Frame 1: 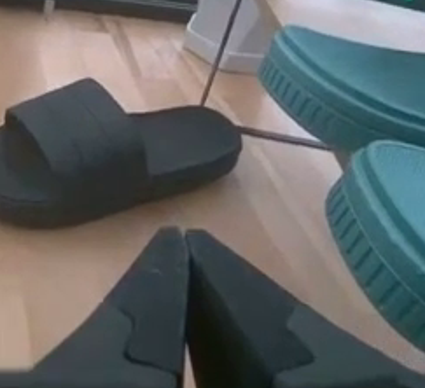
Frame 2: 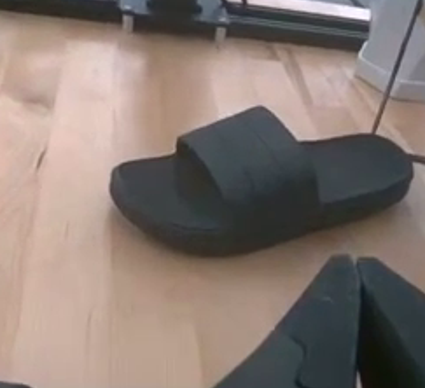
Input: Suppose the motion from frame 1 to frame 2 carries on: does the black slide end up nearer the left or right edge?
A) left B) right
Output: B
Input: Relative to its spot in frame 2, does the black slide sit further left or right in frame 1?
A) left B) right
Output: A
